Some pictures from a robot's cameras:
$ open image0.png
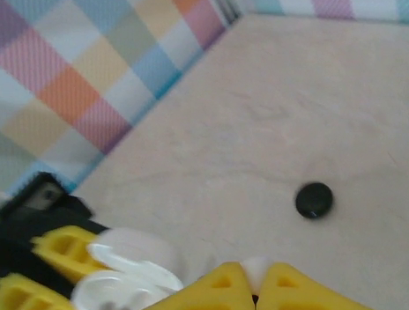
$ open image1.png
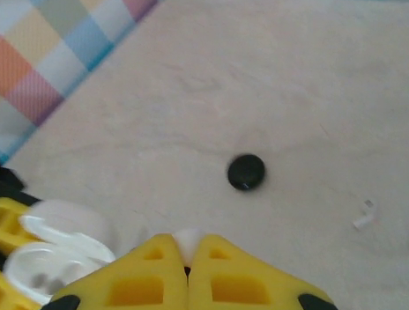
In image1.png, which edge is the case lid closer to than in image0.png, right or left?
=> Left
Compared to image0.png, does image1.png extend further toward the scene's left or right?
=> Right
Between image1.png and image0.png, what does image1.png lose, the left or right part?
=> Left
